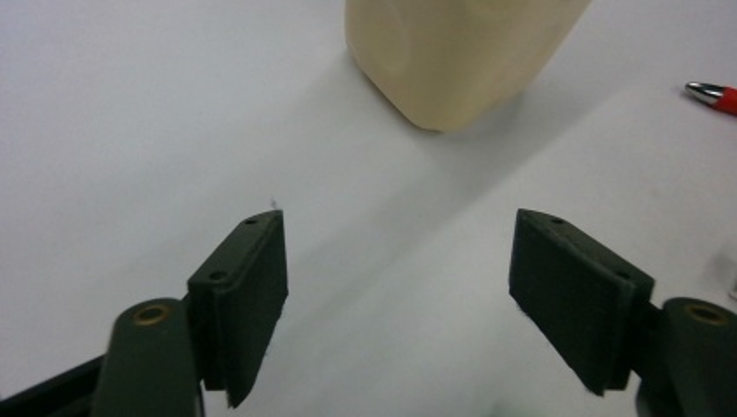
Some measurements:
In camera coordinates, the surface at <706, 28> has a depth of 24 centimetres.
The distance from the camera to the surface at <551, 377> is 15 centimetres.
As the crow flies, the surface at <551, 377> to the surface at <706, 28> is 25 centimetres.
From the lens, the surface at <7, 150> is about 17 centimetres away.
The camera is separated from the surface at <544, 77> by 21 centimetres.
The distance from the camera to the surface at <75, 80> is 19 centimetres.
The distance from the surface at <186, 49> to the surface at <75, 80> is 6 centimetres.
